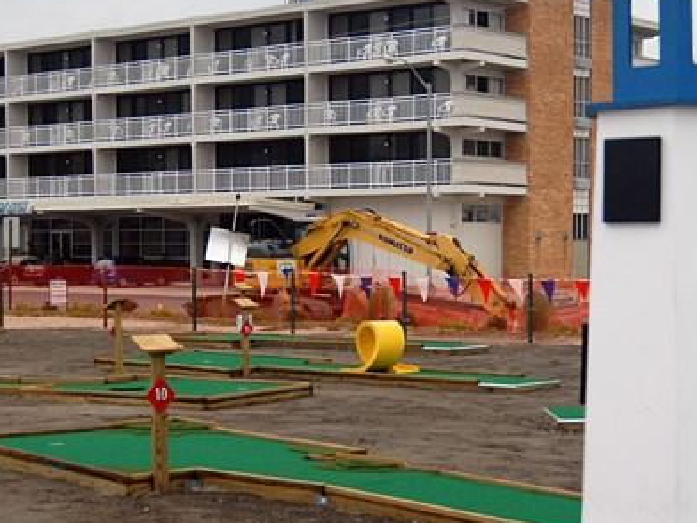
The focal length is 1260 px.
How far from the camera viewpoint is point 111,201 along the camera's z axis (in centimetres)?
5734

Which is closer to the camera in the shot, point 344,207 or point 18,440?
point 18,440

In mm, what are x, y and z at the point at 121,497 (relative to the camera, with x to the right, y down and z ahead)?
(-1769, 1844, 9916)

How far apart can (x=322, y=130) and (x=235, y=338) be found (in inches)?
1072

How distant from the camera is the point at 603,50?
53726 mm

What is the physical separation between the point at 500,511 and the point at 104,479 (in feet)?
11.2

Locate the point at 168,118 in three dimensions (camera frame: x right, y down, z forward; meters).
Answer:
(-7.91, -6.28, 56.82)

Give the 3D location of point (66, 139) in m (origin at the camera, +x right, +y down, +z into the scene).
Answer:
(-13.20, -5.68, 60.82)

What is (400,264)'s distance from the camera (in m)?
40.0

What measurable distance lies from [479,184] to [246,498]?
39927 mm

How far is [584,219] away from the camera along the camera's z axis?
53777 millimetres

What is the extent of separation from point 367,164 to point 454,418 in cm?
3621

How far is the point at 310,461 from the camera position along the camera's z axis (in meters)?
10.9

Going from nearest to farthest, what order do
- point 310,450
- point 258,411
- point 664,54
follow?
point 664,54, point 310,450, point 258,411

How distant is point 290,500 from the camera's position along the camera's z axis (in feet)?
31.3

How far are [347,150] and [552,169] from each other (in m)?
8.44

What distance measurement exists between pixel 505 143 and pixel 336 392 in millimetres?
34837

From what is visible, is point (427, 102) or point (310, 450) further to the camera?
point (427, 102)

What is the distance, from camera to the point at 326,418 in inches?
584

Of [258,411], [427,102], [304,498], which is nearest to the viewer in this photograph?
[304,498]

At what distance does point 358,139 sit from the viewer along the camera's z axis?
5221 centimetres

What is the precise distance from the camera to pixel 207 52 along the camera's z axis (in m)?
56.7

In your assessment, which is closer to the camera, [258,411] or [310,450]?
[310,450]
